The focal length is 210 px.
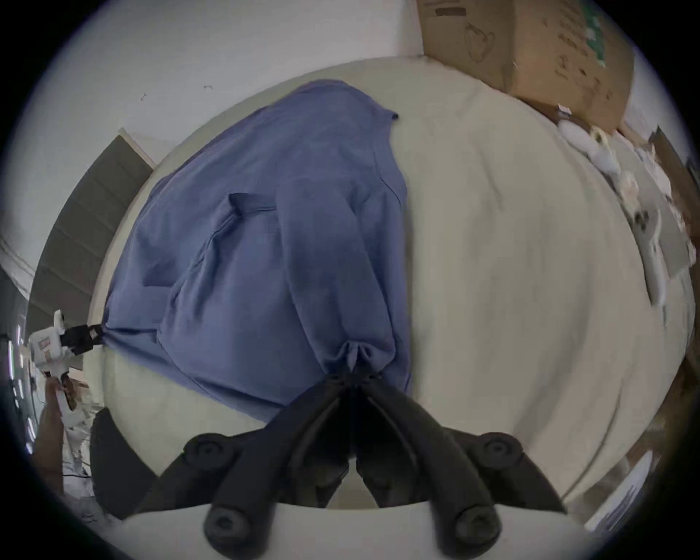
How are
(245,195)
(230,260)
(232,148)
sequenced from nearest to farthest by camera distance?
(230,260) → (245,195) → (232,148)

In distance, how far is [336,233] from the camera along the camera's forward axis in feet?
0.473

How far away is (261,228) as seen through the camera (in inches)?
6.76

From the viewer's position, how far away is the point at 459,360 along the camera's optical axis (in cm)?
10.1

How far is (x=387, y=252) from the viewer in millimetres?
138

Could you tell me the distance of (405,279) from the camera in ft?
0.425

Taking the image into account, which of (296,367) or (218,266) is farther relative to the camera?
(218,266)

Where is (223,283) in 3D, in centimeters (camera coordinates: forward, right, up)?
(16.0, -11.1, -0.3)

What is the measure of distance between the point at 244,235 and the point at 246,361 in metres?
0.111

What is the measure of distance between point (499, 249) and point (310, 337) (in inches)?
5.48

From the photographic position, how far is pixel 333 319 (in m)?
0.128

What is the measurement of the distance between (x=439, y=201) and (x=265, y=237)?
0.144 meters

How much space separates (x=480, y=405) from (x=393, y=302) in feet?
0.275

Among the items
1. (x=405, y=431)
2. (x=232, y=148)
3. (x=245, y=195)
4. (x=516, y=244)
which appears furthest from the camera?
(x=232, y=148)

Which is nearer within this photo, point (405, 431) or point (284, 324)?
point (405, 431)

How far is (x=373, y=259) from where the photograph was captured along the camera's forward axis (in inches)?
5.50

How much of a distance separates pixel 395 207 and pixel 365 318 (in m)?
0.086

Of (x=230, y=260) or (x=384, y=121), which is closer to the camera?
(x=230, y=260)

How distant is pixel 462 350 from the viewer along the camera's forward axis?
0.335 ft

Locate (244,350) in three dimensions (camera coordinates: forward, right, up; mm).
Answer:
(135, -78, -52)

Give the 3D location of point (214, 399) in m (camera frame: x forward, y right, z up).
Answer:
(0.128, -0.111, -0.098)

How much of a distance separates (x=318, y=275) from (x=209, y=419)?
155 mm

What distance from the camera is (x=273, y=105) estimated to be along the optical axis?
0.275 m
